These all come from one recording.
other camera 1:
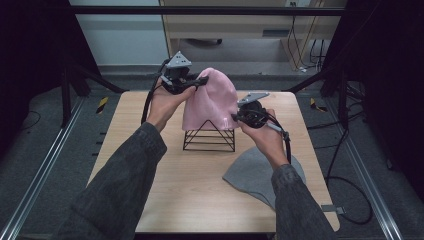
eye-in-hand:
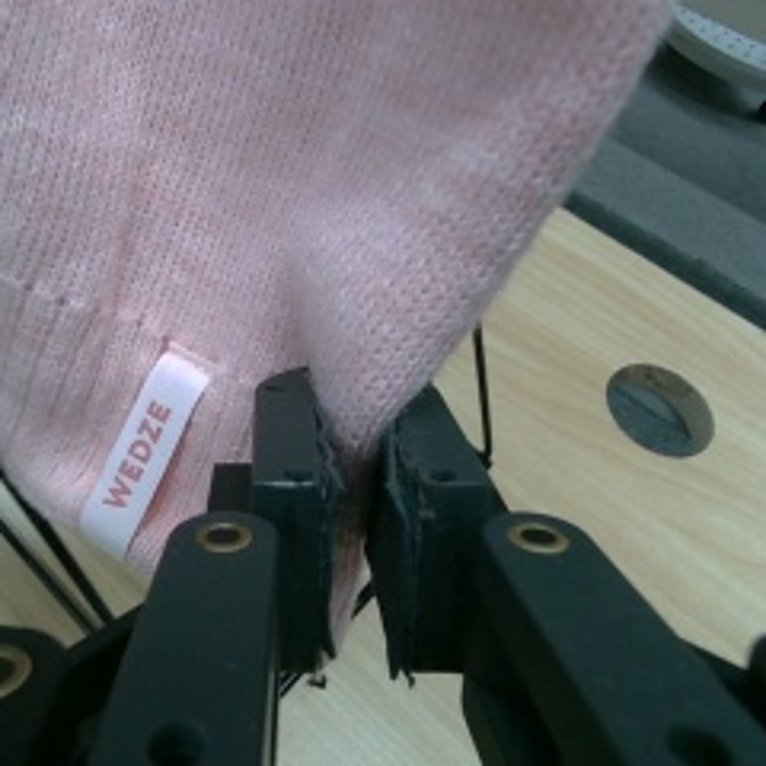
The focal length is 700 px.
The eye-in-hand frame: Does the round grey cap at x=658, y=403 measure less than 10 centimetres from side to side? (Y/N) Y
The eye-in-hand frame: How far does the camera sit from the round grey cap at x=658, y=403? Roughly 32.5 centimetres
